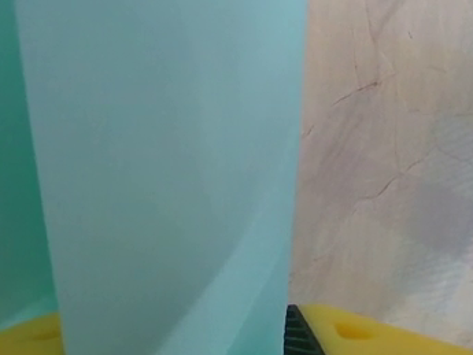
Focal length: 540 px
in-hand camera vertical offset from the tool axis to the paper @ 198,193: 1 inch up.
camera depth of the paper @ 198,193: 3 inches.
